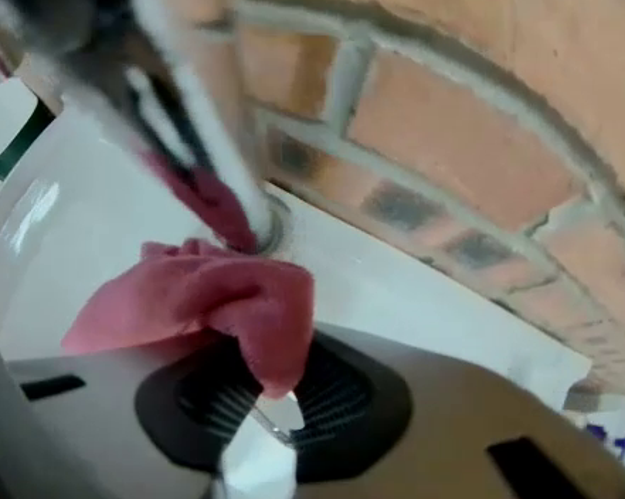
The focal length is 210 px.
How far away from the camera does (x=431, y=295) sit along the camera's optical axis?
17.0 centimetres

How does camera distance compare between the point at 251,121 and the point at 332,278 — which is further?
the point at 332,278

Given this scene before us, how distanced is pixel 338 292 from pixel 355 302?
1.6 cm

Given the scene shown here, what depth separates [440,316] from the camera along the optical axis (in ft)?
0.56

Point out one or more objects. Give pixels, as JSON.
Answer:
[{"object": "faucet", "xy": [104, 19]}]

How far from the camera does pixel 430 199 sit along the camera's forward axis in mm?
107

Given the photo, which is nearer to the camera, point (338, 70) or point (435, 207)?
point (338, 70)

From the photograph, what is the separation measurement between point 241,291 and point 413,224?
0.11m

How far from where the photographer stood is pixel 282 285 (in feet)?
0.32

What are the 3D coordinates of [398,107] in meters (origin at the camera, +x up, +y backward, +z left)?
(0.053, -0.069, -0.035)

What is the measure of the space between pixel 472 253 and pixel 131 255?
0.995ft

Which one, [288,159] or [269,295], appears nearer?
[269,295]

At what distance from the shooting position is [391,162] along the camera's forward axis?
9.6 centimetres

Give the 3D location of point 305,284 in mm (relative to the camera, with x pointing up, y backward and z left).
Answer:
(-16, -100, 3)

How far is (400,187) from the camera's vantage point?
11.0 centimetres

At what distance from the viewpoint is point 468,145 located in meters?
0.07

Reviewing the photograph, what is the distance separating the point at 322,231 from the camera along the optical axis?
0.17 metres

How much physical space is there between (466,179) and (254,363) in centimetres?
11.9
